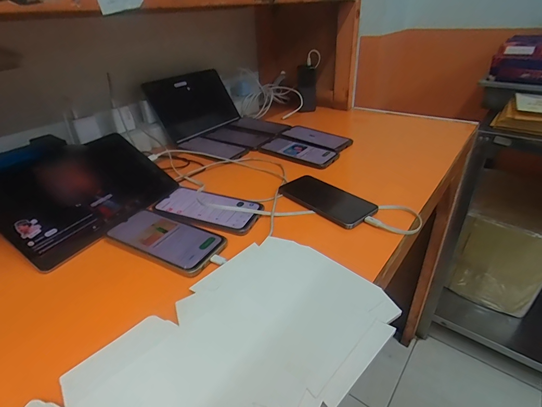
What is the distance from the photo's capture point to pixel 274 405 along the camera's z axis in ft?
0.854

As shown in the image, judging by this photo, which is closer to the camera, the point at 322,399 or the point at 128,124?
the point at 322,399

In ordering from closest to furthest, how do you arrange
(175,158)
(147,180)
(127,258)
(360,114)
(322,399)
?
(322,399)
(127,258)
(147,180)
(175,158)
(360,114)

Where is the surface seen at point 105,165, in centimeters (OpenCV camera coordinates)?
(-27.6, -6.4, 52.8)

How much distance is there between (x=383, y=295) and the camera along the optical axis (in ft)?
1.154

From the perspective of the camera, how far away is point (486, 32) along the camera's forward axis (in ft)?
3.679

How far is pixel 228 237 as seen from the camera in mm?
454

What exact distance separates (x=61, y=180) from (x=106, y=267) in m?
0.167

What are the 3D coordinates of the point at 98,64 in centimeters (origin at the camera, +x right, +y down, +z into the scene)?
(-37.2, -30.0, 68.1)

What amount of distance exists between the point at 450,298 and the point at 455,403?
0.340 metres

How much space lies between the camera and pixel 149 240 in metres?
0.441

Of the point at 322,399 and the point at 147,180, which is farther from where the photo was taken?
the point at 147,180

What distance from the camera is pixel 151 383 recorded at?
0.280m

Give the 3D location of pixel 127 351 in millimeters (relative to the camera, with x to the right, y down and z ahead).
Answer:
(-137, 141, 302)

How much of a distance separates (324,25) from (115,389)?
90.8 cm

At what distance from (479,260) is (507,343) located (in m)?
0.333

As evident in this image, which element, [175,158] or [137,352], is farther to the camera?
[175,158]

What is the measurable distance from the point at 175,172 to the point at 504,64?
84.8cm

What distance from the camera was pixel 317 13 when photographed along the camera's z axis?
0.838 m

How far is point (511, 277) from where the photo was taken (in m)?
1.035

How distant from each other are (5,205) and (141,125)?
390 millimetres

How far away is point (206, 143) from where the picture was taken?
29.60 inches

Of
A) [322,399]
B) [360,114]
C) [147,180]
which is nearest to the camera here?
[322,399]
